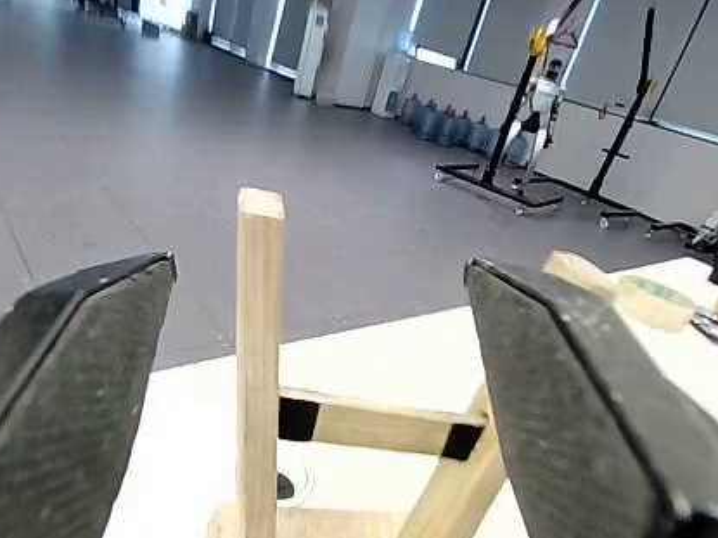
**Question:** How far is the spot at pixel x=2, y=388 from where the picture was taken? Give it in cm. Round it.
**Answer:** Around 6cm.

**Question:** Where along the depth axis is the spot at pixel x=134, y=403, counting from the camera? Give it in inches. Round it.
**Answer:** Around 3in.

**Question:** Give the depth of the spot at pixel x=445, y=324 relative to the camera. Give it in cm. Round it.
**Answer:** Around 65cm.

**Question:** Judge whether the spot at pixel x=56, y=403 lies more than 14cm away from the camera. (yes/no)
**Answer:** No.

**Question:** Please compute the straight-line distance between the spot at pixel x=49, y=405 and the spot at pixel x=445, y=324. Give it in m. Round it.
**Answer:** Around 0.61m.

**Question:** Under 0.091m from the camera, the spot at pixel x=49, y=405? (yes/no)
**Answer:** Yes.

